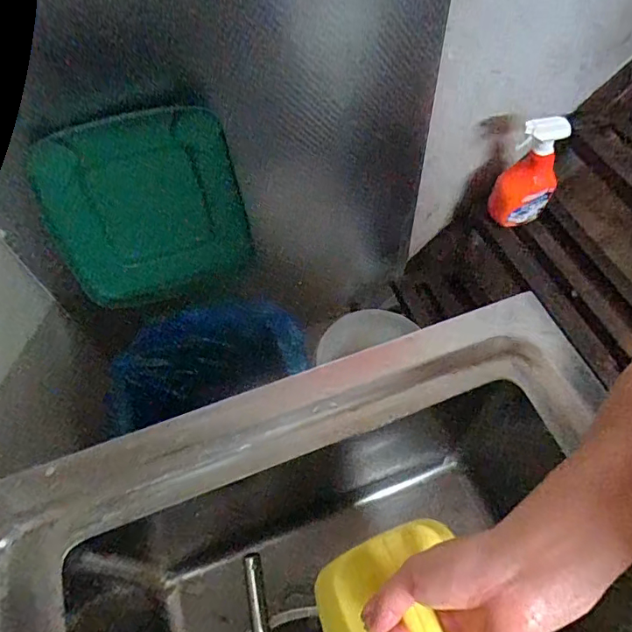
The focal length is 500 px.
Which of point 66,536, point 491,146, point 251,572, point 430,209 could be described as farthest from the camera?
point 430,209

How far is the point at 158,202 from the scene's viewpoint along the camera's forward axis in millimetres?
871

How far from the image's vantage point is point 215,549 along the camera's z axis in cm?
67.6

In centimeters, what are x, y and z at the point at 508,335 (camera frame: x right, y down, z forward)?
(20.3, 2.1, 52.4)

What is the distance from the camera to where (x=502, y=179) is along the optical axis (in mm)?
1120

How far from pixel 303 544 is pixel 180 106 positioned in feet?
2.169

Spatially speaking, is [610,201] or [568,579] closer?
[568,579]

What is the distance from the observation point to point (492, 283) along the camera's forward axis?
1.241 meters

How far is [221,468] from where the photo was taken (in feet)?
1.499

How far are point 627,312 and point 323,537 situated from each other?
77.2cm

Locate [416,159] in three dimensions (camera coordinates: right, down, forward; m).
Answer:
(0.240, -0.374, 1.188)

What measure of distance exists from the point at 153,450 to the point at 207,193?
1.700ft

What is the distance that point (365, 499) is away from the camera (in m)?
0.713

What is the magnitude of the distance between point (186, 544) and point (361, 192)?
0.946 meters

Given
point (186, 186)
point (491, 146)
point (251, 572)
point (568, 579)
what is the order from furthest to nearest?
1. point (491, 146)
2. point (186, 186)
3. point (251, 572)
4. point (568, 579)

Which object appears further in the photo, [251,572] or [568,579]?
[251,572]

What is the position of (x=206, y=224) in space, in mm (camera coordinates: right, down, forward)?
(-197, -164, 892)

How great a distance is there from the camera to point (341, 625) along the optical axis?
14.95 inches

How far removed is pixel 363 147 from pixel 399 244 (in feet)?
1.137

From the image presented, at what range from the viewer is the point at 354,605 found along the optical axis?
37.2 centimetres

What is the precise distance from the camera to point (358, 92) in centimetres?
102.4

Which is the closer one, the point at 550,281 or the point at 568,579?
the point at 568,579

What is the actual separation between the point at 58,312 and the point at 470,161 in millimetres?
981
